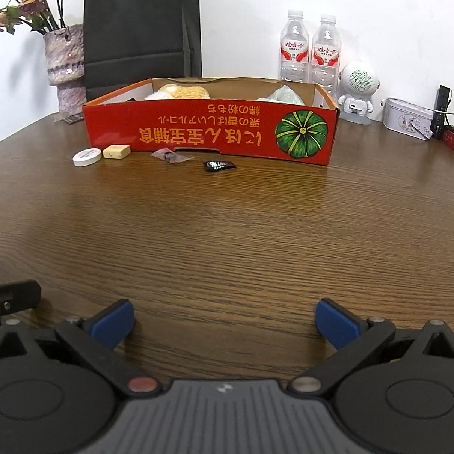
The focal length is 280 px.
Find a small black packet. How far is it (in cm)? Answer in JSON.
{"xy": [219, 165], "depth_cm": 29.2}
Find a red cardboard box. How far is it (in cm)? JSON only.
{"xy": [210, 131], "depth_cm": 31.0}
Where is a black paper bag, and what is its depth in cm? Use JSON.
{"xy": [141, 30], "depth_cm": 42.9}
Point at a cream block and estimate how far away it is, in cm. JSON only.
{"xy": [116, 151], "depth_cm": 32.5}
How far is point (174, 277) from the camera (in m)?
0.177
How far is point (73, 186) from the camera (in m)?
0.278
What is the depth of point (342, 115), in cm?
51.3
